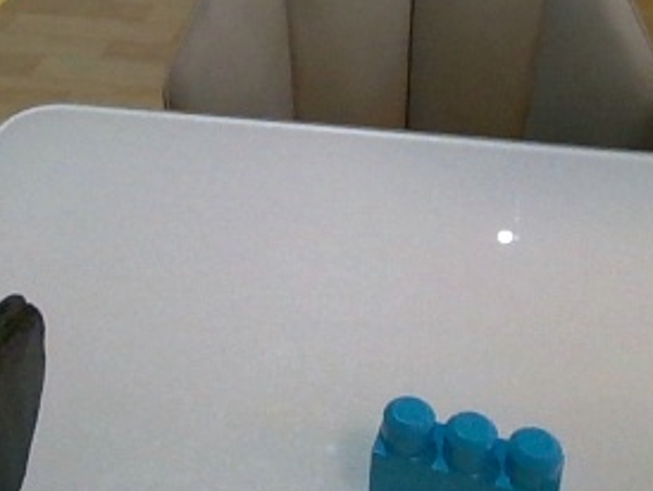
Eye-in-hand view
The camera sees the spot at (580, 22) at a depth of 0.831m.
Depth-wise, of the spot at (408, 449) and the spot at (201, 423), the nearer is the spot at (408, 449).
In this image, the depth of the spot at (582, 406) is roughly 0.575m.
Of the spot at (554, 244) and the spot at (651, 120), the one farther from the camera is the spot at (651, 120).
